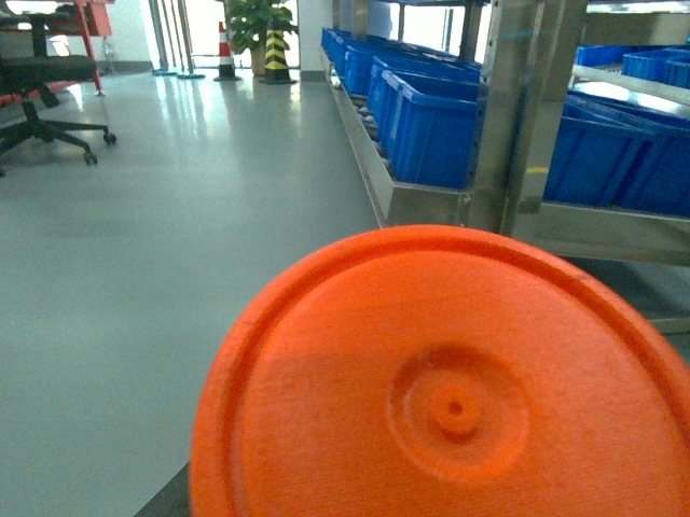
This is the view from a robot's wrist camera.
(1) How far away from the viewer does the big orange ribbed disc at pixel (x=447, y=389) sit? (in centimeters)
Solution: 7.8
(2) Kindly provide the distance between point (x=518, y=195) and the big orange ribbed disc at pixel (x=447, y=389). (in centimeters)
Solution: 67.4
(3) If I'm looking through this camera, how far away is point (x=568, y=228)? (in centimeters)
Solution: 85.2
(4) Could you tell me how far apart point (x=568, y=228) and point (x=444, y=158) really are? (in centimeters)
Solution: 28.9
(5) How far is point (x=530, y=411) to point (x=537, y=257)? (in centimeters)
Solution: 3.0
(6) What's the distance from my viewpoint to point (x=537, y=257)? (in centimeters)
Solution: 8.6
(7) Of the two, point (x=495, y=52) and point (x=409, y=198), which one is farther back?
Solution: point (x=409, y=198)
